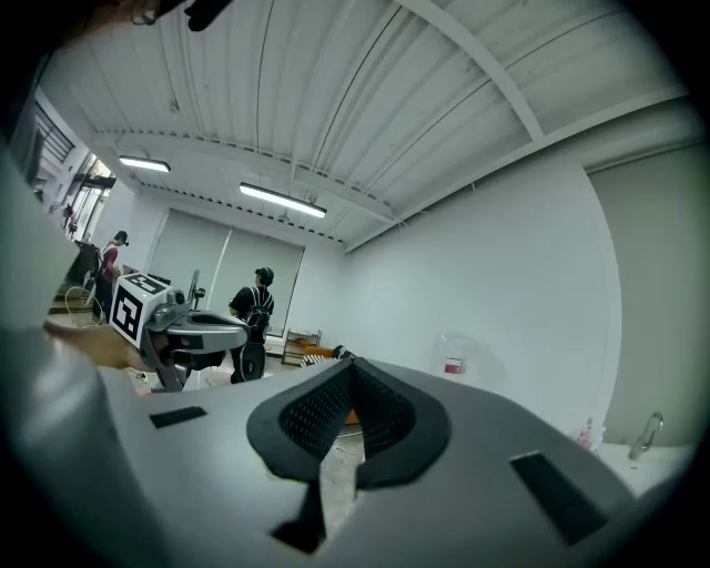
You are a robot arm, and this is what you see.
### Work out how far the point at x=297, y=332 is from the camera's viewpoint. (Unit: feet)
Roughly 10.7 ft

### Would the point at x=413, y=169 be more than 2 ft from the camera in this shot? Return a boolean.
True

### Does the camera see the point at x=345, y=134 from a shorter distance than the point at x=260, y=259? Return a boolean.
True

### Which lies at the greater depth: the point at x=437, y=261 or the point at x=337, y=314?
The point at x=337, y=314

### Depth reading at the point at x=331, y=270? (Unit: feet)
Roughly 12.5 ft

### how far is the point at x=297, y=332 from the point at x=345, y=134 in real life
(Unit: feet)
Roughly 10.8 ft

